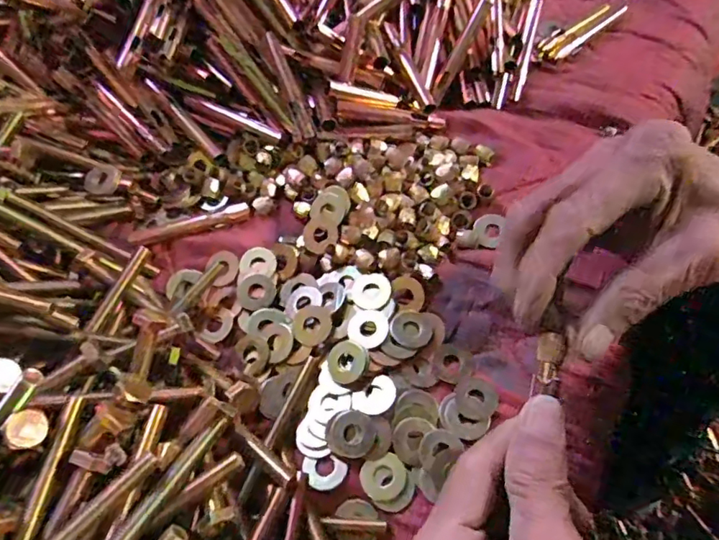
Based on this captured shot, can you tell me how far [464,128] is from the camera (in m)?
0.40

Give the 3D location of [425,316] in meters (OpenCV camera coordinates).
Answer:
(0.041, 0.029, 0.333)

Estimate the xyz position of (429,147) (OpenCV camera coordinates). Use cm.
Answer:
(5.1, -8.9, 39.3)

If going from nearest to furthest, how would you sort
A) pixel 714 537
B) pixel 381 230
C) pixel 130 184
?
pixel 381 230 → pixel 130 184 → pixel 714 537

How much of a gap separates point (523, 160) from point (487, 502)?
252mm

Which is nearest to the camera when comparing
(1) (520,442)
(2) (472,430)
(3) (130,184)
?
(1) (520,442)

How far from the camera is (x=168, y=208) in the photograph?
0.39 m

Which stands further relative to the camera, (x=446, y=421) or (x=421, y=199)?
(x=421, y=199)

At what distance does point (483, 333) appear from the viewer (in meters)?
0.33

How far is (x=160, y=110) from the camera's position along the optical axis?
401mm

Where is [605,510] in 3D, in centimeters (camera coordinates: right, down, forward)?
(29.0, 28.4, 63.5)

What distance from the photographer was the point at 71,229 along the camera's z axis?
0.36 m

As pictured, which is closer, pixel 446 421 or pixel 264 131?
pixel 446 421

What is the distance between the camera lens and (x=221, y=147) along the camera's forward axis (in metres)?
0.40

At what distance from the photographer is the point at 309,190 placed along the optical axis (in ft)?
1.25

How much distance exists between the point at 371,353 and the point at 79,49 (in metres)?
0.31

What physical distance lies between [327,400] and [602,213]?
0.584ft

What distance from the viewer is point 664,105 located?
41.2cm

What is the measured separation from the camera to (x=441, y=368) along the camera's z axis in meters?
0.32

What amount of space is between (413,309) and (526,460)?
136 mm

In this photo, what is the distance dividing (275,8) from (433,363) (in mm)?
279

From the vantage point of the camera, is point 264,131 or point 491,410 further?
point 264,131
